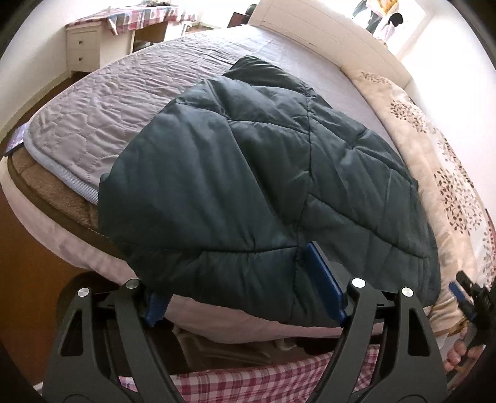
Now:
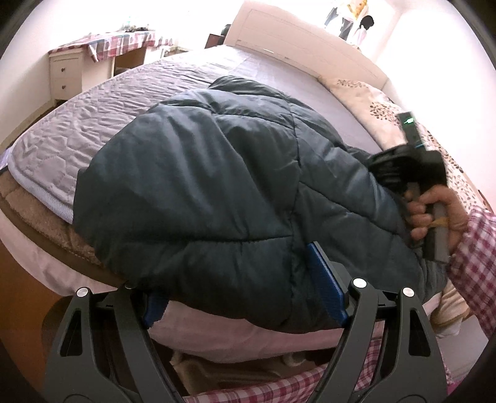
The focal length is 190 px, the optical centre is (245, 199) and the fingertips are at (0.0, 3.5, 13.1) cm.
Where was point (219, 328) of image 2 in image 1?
[222, 308]
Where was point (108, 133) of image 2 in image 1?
[130, 111]
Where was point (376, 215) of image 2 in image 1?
[381, 223]
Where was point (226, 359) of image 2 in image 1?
[224, 338]
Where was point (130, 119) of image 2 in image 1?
[152, 99]
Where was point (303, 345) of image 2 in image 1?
[297, 330]
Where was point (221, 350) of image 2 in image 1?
[221, 328]
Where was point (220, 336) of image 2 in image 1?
[222, 314]
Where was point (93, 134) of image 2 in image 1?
[114, 111]
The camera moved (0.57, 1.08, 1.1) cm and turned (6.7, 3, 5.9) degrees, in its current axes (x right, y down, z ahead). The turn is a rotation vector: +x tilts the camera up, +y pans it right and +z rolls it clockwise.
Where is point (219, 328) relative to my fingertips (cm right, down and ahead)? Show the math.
Same point in image 1: (222, 308)
Lens distortion: too large to triangulate
Estimated depth ≈ 13.4 cm
Right of the camera ≈ -2.2 cm
Down from the camera ≈ 11.1 cm
From the fingertips = (right, down, depth) - fingertips = (-2.2, 11.1, 13.4) - (0.0, 3.5, 13.1) = (-2.2, 7.6, 0.3) cm
Between the fingers? no
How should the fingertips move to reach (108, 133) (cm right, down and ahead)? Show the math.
Same point in image 1: (130, 111)
Lens distortion: large, but it mostly cancels out here
Corrected for the turn = (130, 111) rotated by (-6.7, -3, -5.9) degrees = (114, 147)
Shift in y = 147 - 133 = 14 px
Pixels from centre = 147 - 199 = -52 px
Depth = (focal length * move down - pixels from centre * move ahead) / shift = (190 * 1.08 - (-52) * 1.1) / 14 = (205.2 - (-57.2)) / 14 = 262.4 / 14 = 18.7 cm
Right of the camera ≈ -17.7 cm
Down from the camera ≈ -8.5 cm
From the fingertips = (right, down, depth) - fingertips = (-17.7, -8.5, 18.7) - (0.0, 3.5, 13.1) = (-17.7, -12.0, 5.6) cm
Between the fingers? no
